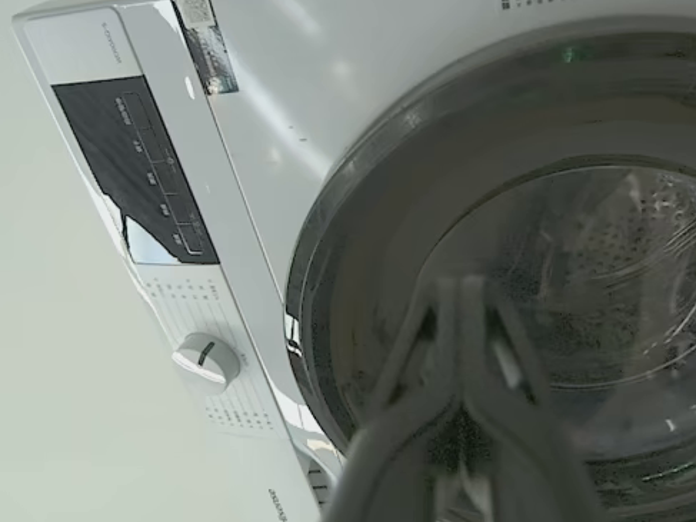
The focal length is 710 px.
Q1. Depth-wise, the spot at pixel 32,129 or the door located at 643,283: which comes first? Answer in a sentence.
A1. When the spot at pixel 32,129 and the door located at 643,283 are compared by distance to the camera, the closer is the door located at 643,283.

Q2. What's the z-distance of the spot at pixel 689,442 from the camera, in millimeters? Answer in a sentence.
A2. The camera sees the spot at pixel 689,442 at a depth of 591 mm.

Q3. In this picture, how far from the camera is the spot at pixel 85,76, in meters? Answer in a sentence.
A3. Measured from the camera, the spot at pixel 85,76 is 0.510 m away.

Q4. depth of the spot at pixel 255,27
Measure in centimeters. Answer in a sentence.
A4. In camera coordinates, the spot at pixel 255,27 has a depth of 45.8 cm.

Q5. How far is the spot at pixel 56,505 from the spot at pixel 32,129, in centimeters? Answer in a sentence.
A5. The real-world distance between the spot at pixel 56,505 and the spot at pixel 32,129 is approximately 105.4 cm.

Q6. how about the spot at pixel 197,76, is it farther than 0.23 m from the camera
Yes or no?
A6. Yes

